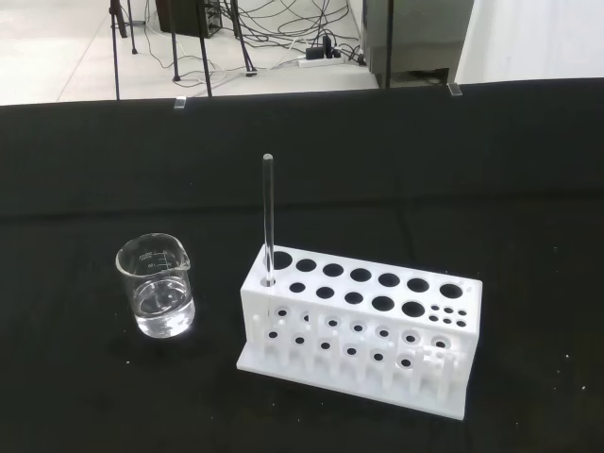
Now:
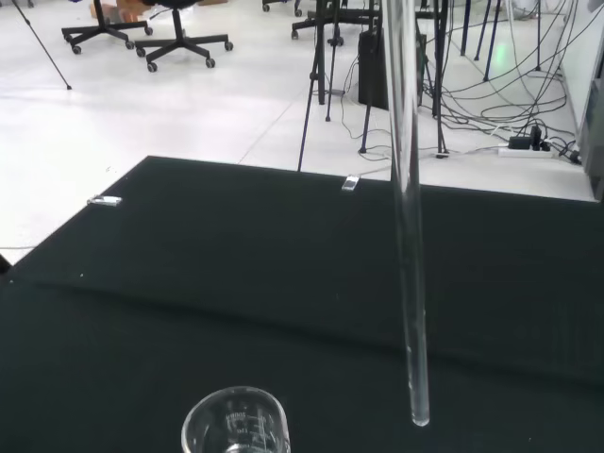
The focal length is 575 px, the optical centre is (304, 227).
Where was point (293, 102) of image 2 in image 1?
[93, 38]
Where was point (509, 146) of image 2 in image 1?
[306, 57]
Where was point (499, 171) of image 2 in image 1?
[302, 81]
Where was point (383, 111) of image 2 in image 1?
[188, 38]
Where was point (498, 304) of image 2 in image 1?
[302, 167]
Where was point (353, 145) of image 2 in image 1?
[166, 75]
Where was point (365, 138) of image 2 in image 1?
[176, 65]
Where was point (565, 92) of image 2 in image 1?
[346, 1]
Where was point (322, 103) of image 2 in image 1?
[124, 36]
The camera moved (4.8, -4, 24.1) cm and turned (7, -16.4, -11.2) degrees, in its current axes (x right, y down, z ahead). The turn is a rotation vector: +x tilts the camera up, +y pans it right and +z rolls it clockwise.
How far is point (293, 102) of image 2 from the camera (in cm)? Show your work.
In image 1: (93, 38)
Lens distortion: small
Without the rotation = (93, 38) rotated by (-7, 16.4, 11.2) degrees = (299, 102)
Parallax in x = 299 - 293 = 6 px, too small to triangulate
Depth by eye ≈ 319.9 cm
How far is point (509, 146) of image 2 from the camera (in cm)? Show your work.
In image 1: (306, 57)
Lens distortion: small
Without the rotation = (306, 57) rotated by (-7, 16.4, 11.2) degrees = (500, 145)
Parallax in x = 500 - 509 = -9 px, too small to triangulate
Depth by eye ≈ 267.8 cm
